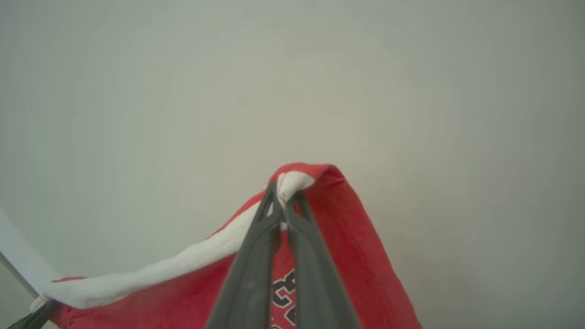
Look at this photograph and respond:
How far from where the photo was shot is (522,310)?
0.924 feet

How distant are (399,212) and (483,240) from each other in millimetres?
108

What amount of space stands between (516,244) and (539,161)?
0.105m

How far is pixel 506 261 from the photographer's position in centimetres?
26.7

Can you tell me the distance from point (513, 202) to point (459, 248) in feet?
0.268

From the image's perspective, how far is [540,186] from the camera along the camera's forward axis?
0.235 m

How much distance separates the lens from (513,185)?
0.241 metres

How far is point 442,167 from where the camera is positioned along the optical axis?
0.256 m

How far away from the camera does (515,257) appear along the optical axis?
264 mm

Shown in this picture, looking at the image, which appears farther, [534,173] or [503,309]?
[503,309]

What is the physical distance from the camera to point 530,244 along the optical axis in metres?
0.255

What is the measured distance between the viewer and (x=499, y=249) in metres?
0.265

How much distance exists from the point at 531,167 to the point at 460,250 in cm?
12.4

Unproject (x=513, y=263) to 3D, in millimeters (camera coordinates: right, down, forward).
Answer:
(281, 125, 266)

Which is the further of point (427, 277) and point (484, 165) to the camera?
point (427, 277)

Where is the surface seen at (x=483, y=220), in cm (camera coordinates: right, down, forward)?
(23.0, 6.7, 26.0)
